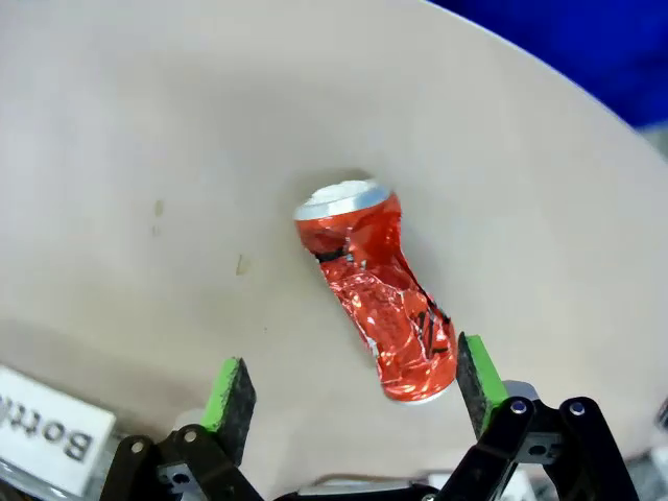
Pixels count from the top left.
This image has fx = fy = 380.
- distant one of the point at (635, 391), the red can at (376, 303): The point at (635, 391)
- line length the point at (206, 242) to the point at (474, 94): 18.4 centimetres
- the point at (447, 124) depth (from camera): 21.1 centimetres
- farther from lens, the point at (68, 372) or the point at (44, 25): The point at (68, 372)
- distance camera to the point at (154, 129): 18.7 centimetres
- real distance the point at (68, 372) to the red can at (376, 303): 21.6 centimetres
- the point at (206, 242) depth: 20.6 centimetres
